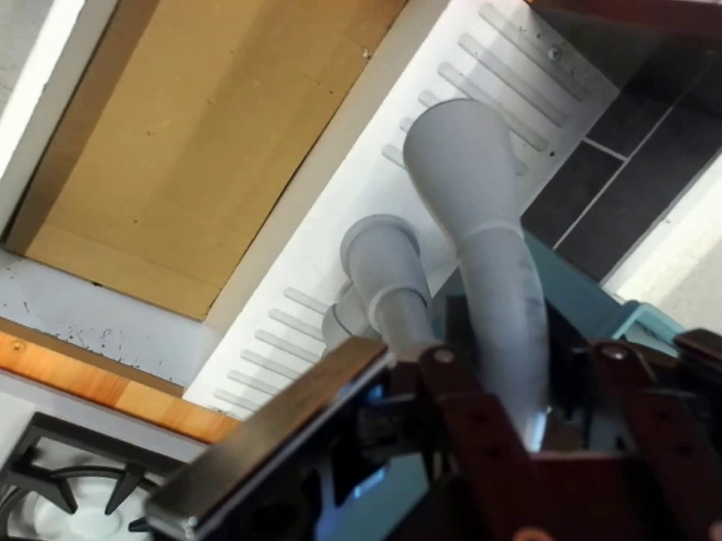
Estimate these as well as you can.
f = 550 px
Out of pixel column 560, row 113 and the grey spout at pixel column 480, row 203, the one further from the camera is pixel column 560, row 113.
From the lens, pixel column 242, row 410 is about 38.3 centimetres away.
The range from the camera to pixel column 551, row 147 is 31.9 centimetres.
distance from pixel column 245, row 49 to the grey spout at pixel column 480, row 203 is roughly 27.3 centimetres
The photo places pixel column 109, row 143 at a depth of 38.9 centimetres.
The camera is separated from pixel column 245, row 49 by 36.9 centimetres.
